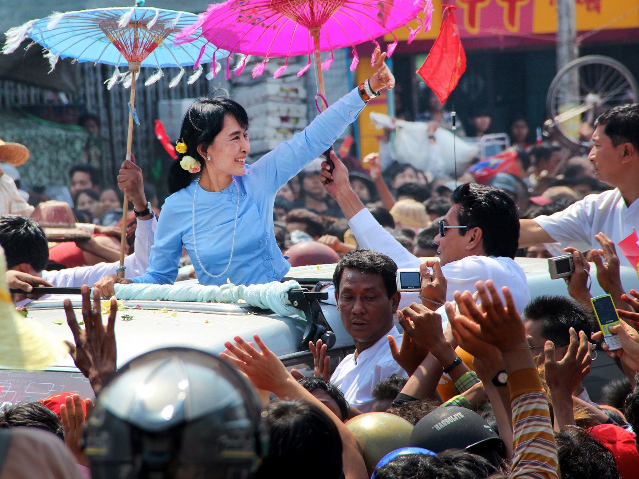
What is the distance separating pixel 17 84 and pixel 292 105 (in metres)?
4.51

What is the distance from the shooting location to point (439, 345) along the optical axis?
5.18 metres

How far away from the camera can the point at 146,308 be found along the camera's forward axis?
6899 mm

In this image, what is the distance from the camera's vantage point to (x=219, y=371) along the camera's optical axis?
87.9 inches

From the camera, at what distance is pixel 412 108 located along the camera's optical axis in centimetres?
2624

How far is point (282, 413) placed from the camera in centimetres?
325

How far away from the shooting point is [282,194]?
23.9 metres

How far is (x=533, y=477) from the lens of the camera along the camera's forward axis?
11.2ft

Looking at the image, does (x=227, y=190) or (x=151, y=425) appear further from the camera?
(x=227, y=190)

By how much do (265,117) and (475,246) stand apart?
17.3 m

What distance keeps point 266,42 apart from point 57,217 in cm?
414

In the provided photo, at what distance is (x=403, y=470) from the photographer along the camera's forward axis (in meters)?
3.68

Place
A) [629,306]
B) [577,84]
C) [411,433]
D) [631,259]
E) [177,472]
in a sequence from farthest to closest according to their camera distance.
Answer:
[577,84]
[631,259]
[629,306]
[411,433]
[177,472]

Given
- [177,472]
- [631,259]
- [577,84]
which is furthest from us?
[577,84]

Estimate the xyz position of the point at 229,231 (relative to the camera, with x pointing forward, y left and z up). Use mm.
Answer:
(7594, 452, 41)

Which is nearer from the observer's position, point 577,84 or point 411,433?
point 411,433

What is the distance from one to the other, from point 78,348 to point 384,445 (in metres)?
1.21

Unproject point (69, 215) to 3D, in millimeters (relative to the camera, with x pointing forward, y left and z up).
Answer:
(12153, 2013, 195)

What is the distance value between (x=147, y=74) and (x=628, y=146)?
56.3ft

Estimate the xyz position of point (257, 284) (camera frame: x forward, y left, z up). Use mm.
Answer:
(6939, 287, -207)

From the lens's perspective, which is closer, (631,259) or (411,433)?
(411,433)

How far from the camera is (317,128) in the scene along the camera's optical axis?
7352mm

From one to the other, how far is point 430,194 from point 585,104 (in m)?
3.27
